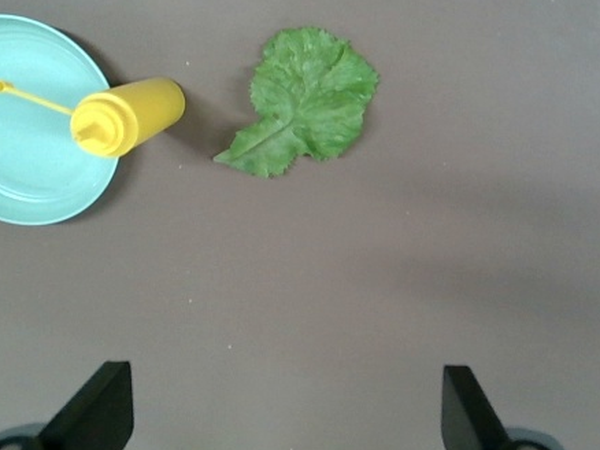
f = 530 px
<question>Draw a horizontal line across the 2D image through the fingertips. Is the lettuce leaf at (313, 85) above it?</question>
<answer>Yes.</answer>
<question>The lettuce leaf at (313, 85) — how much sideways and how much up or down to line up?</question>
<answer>The offset is 0.0 inches right and 4.4 inches up.</answer>
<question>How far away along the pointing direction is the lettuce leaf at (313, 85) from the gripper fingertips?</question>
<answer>The lettuce leaf at (313, 85): 13.7 inches.</answer>
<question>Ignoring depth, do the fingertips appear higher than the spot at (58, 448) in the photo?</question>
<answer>Yes.</answer>
